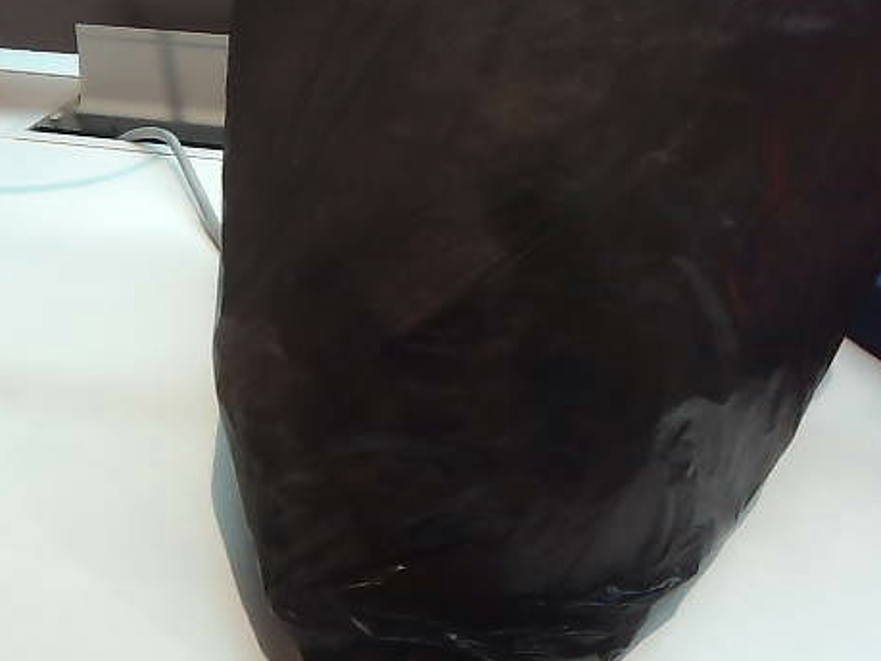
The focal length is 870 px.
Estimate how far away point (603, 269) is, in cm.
21.3
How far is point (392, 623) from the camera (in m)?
0.23
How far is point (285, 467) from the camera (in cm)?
23.5
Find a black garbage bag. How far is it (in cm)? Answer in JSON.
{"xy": [572, 189], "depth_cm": 20.9}
